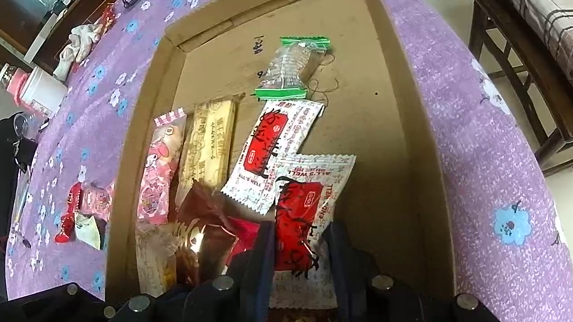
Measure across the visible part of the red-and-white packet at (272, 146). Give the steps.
Physical span ~ 6.9 cm
Edge pixels: (243, 203), (297, 99)
Apparent span = sqrt((297 - 243)**2 + (203 - 99)**2) = 117 px
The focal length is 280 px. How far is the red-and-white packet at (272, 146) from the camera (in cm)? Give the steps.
Distance from the camera = focal length * physical span / apparent span = 280 * 6.9 / 117 = 16.5 cm
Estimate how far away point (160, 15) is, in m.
0.375
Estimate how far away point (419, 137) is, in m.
0.116
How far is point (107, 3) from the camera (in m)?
0.913
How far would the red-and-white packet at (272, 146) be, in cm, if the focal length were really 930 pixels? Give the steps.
Distance from the camera = focal length * physical span / apparent span = 930 * 6.9 / 117 = 54.8 cm
